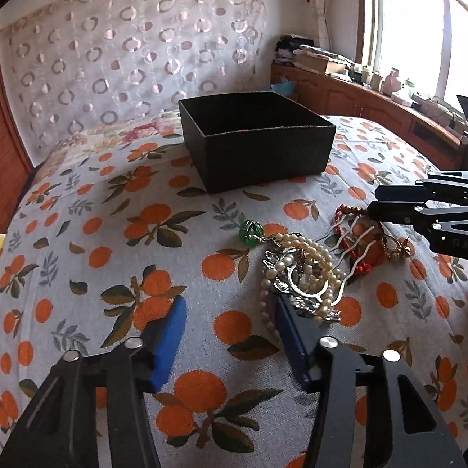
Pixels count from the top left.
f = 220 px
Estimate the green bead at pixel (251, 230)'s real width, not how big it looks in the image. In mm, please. Just about 18mm.
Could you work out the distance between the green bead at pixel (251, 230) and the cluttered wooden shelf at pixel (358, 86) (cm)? They're about 156.5cm apart.
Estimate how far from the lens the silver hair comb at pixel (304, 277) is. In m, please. It's 0.123m away.
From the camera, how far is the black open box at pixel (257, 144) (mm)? Estimated at 161mm.
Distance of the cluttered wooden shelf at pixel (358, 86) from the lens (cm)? The depth is 99.8cm.
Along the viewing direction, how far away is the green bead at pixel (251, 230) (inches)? The camera is 6.1in from the green bead at pixel (251, 230).
